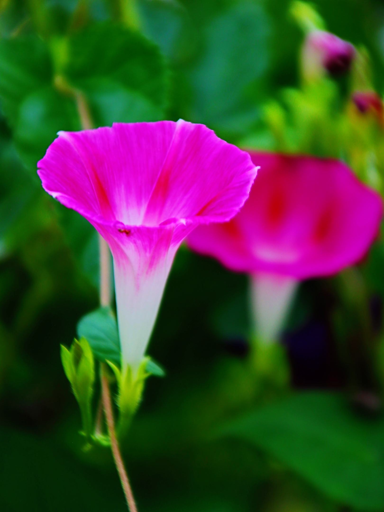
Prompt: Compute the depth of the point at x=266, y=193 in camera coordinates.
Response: About 35.6 cm.

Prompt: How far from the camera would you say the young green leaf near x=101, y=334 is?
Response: About 24.5 cm.

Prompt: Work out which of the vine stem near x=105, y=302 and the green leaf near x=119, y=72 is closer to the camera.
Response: The vine stem.

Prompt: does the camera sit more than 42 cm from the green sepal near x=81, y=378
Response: No.

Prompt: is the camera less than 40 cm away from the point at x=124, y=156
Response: Yes.

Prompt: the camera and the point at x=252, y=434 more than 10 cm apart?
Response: Yes.

